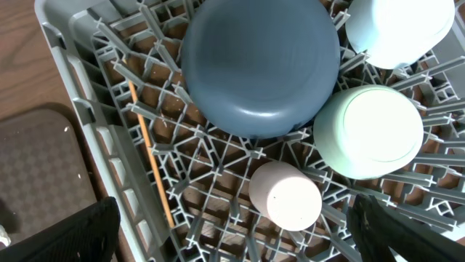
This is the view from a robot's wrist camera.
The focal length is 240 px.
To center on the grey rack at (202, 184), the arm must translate left.
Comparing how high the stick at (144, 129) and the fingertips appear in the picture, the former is higher.
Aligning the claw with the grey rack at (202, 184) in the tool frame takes 42 mm to the left and 140 mm down.
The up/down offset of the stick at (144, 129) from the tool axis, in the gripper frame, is 63 mm down.
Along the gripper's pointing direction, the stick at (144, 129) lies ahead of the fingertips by 221 mm.
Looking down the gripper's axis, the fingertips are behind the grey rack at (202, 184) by 203 mm.
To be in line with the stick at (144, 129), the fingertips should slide 119 mm to the left.
